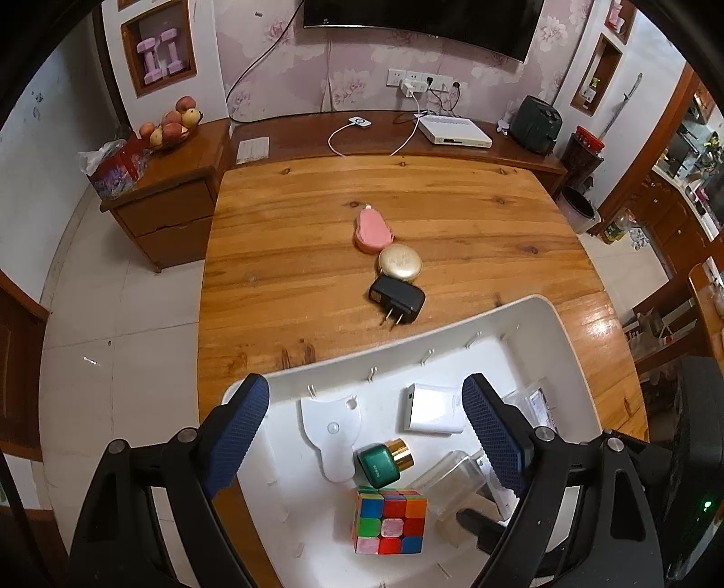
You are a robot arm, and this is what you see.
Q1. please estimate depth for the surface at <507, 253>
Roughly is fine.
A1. About 37 cm from the camera.

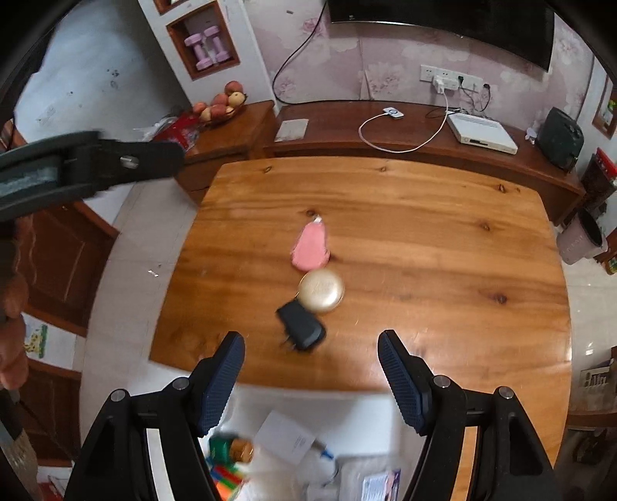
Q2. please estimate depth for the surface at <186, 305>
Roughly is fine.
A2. About 31 cm from the camera.

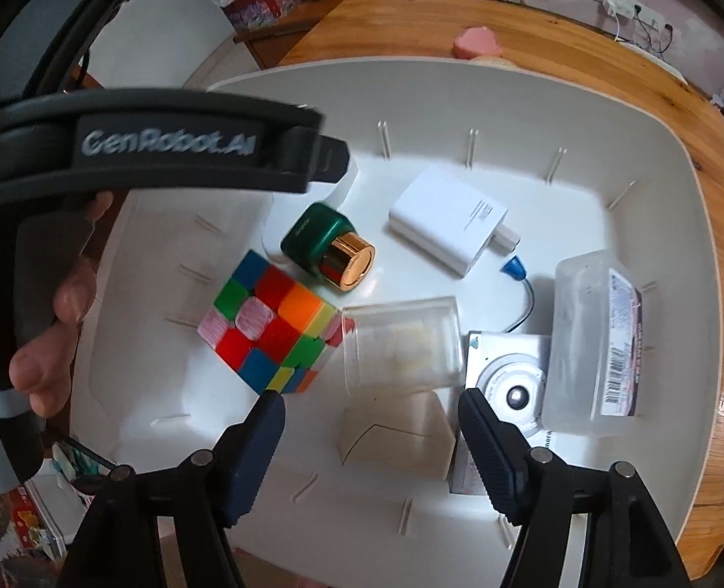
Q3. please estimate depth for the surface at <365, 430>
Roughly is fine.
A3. About 14 cm from the camera.

